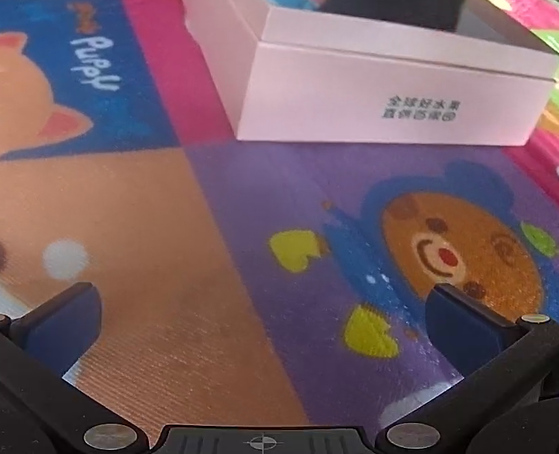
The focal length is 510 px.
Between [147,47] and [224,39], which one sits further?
[147,47]

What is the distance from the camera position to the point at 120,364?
149 millimetres

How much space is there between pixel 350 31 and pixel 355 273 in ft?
0.347

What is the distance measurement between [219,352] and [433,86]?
0.174m

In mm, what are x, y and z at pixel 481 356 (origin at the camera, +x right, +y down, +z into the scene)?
(47, 31, 112)

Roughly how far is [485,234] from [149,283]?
15.9 cm

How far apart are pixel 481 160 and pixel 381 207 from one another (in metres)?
0.095

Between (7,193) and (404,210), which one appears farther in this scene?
(404,210)

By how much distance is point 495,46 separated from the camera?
246 mm

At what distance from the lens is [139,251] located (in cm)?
18.2

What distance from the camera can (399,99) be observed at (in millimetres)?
250

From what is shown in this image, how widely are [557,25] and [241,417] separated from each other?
0.660m

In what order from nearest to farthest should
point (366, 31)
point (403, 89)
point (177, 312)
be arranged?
point (177, 312) < point (366, 31) < point (403, 89)

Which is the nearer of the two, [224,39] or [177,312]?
[177,312]

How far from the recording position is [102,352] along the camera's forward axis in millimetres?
151

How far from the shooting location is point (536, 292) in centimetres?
21.6

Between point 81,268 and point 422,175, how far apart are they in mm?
175

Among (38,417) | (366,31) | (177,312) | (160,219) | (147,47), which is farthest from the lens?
(147,47)

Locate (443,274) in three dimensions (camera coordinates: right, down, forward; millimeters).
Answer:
(70, 21, 212)

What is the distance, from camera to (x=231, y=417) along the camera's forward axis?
0.146 meters

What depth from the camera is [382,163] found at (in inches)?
10.25

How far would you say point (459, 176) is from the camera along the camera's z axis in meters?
0.269

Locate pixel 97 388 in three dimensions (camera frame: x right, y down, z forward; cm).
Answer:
(-5.3, 4.9, 14.1)
